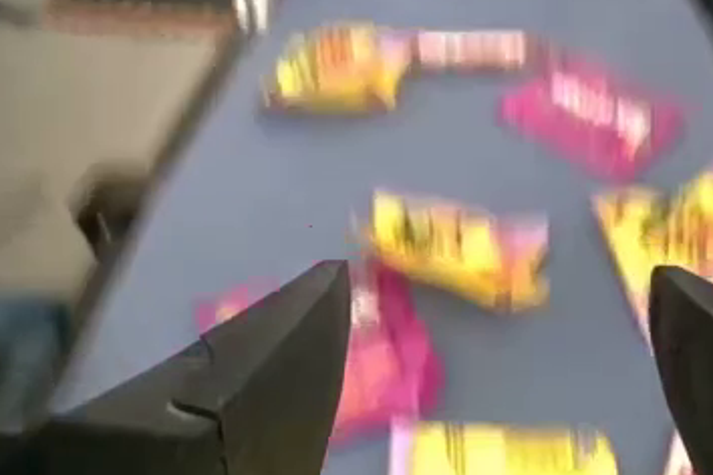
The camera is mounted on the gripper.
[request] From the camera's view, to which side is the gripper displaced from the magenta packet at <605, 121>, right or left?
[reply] left
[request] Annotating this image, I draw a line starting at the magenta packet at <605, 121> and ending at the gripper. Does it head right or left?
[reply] left
